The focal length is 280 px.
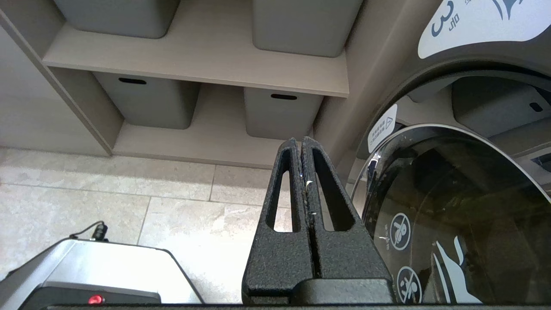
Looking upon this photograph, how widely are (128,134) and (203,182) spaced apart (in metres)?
0.33

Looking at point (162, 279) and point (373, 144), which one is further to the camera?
point (162, 279)

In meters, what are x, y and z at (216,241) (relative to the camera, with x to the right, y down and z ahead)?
(-0.197, 0.277, 0.899)

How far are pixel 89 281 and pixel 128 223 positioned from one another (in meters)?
0.31

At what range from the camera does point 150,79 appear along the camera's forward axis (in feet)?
2.61

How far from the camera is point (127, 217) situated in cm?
90.2

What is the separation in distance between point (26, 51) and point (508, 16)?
0.82 m

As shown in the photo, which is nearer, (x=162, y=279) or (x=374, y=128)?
(x=374, y=128)

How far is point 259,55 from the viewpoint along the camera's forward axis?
70.4cm

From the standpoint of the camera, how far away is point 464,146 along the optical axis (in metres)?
0.29

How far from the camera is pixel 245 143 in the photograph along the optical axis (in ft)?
3.42

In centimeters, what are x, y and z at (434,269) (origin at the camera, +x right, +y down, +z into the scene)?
(18.5, 13.4, 32.4)

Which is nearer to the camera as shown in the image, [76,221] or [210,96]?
[76,221]

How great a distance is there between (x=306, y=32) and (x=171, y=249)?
74.0 cm

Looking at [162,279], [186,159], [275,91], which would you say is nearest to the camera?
[162,279]

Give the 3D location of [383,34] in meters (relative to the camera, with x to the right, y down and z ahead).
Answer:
(0.191, -0.218, 0.501)

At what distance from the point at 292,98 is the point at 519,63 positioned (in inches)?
25.50

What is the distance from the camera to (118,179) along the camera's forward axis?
3.146ft

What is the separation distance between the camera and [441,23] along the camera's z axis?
1.081 ft

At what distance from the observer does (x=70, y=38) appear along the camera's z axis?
0.66m

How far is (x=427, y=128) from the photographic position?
351mm

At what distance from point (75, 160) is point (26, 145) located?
152 millimetres

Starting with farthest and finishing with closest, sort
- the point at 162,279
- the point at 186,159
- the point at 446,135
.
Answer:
the point at 186,159 → the point at 162,279 → the point at 446,135
